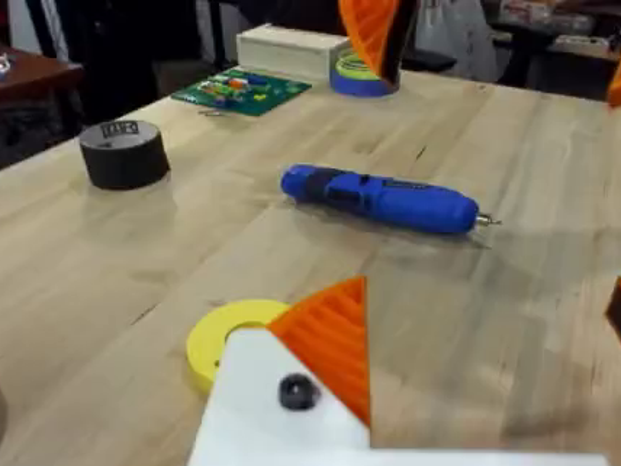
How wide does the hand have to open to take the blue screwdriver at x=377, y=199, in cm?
4.5

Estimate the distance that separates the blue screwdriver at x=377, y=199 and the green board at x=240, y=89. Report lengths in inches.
18.3

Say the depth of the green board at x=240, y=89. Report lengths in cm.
86.9

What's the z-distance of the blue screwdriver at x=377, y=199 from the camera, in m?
0.525

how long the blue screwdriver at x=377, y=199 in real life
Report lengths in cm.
22.5

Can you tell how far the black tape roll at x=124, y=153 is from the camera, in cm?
57.1

